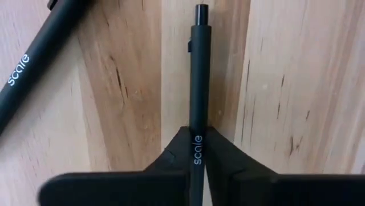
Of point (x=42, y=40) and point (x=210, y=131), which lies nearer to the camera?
point (x=42, y=40)
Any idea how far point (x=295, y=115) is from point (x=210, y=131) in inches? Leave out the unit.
1.7
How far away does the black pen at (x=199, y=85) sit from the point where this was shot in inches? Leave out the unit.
3.1
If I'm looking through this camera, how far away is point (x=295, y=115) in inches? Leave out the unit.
3.6
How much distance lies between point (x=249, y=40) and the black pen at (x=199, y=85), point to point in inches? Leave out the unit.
1.1
